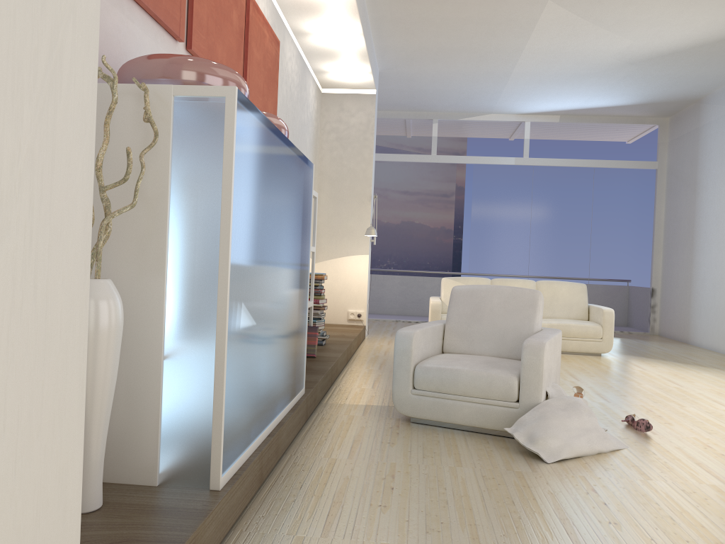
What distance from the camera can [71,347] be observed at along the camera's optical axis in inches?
44.5

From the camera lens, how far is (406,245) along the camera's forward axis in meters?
16.7

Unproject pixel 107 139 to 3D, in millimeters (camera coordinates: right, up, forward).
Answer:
(-830, 433, 2046)

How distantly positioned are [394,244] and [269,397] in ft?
45.1

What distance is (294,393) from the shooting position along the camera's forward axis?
3.49 m

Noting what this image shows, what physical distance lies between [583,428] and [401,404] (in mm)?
1069

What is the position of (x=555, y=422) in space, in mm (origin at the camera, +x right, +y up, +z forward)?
(1033, -806, 3363)

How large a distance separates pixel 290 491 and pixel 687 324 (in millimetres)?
8366

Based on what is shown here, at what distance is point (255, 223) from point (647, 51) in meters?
6.54

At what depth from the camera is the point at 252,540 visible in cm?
216

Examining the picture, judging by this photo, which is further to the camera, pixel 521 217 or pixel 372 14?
pixel 521 217

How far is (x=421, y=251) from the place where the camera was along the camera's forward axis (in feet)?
55.9

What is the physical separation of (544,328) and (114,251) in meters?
3.05

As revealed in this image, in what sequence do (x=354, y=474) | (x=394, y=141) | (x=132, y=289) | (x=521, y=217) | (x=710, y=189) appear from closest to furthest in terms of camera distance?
(x=132, y=289) → (x=354, y=474) → (x=710, y=189) → (x=521, y=217) → (x=394, y=141)

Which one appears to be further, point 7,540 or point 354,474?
point 354,474

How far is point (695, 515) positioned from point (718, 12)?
5.47 m

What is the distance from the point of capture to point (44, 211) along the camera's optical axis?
1028 mm

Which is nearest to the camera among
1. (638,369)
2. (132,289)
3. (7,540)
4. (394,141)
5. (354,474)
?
(7,540)

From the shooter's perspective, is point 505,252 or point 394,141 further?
point 394,141

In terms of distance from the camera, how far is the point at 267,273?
274 cm

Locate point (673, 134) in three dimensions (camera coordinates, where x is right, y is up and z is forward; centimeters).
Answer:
(500, 220, 1010)

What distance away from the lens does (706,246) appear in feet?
28.8

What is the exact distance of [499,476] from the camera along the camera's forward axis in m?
2.95
